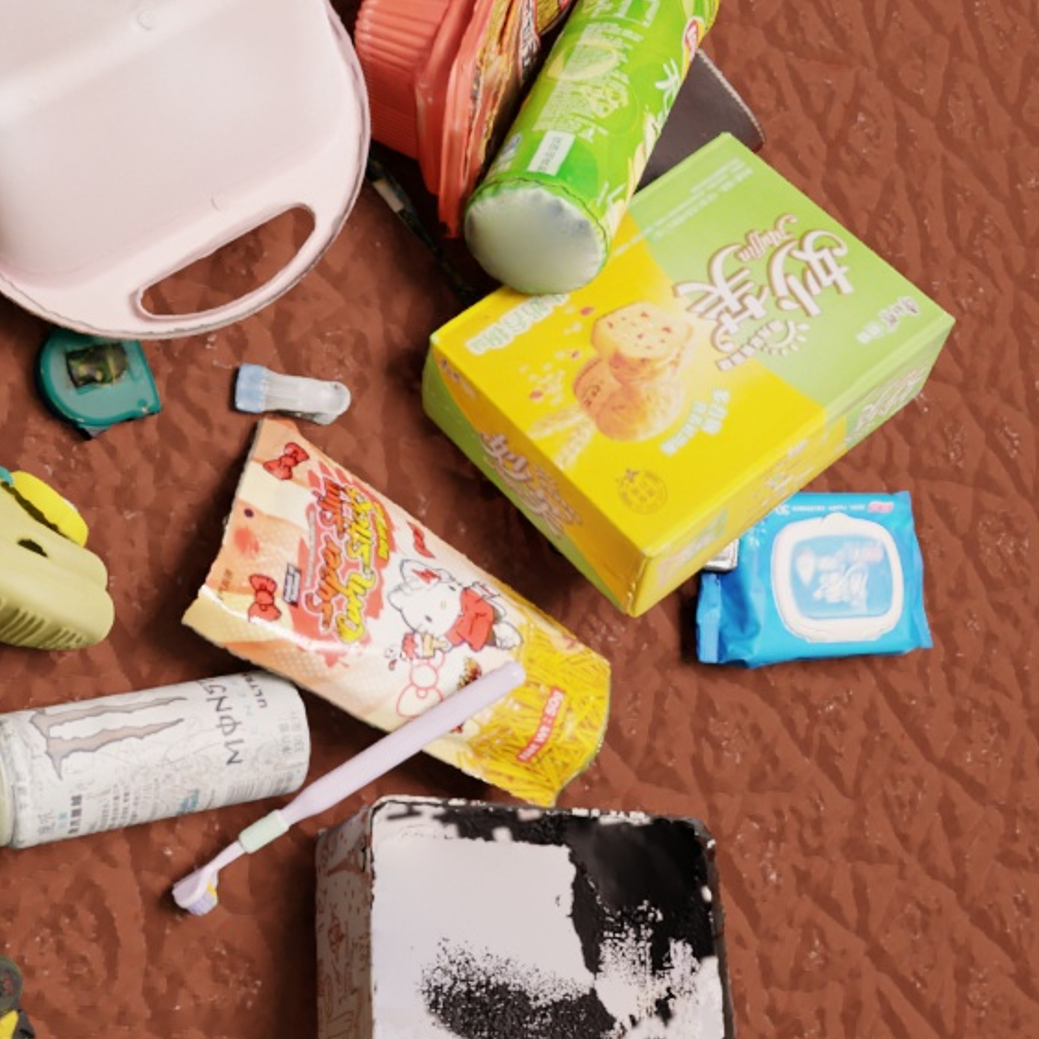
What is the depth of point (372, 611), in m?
0.776
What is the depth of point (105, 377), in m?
0.782
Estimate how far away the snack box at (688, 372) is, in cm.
84.3
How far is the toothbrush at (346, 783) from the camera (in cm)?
76.9
